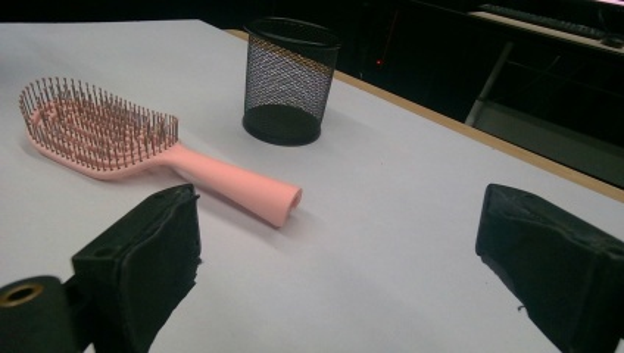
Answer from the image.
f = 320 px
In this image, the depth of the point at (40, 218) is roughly 7.6 inches.
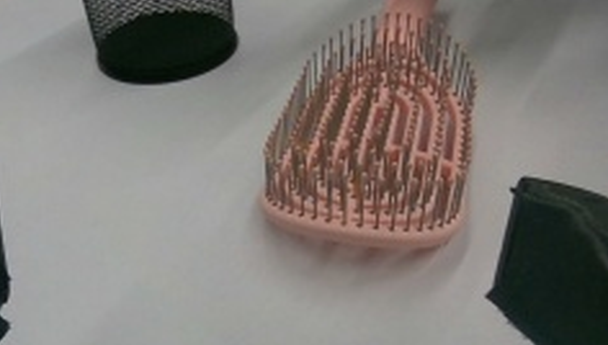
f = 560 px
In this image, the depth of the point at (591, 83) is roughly 11.2 inches.
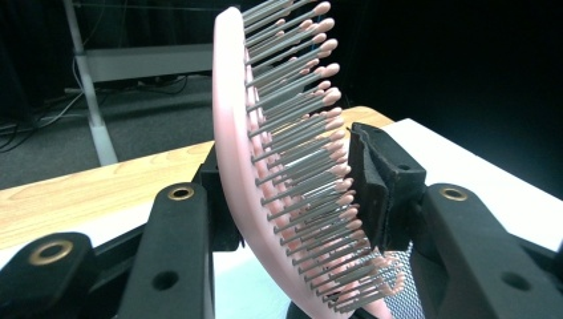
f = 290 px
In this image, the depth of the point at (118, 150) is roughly 52.8 inches.
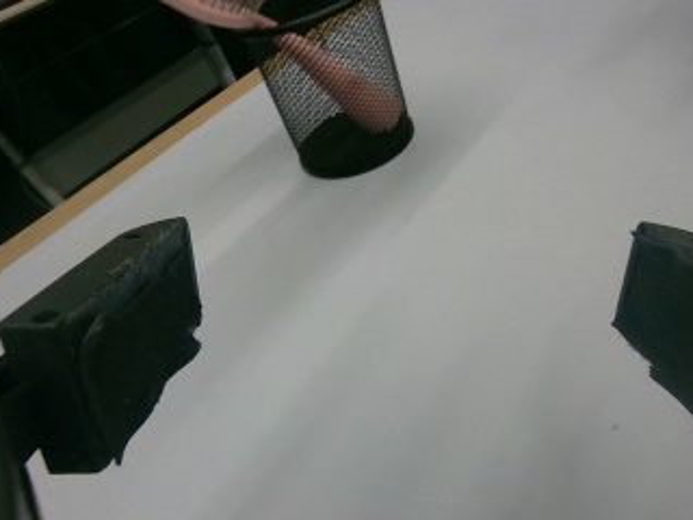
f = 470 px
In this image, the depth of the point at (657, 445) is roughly 5.5 inches.
